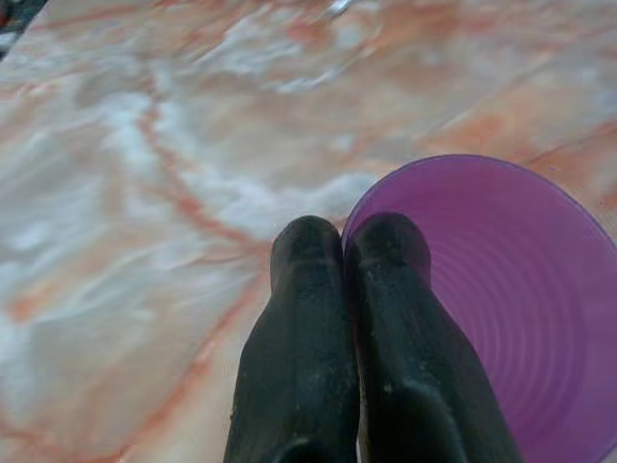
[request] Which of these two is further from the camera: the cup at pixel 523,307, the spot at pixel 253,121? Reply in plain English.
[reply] The spot at pixel 253,121 is more distant.
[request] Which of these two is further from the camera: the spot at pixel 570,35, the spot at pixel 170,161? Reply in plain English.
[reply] The spot at pixel 570,35 is more distant.
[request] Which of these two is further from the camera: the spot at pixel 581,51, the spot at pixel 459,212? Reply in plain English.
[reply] The spot at pixel 581,51 is more distant.
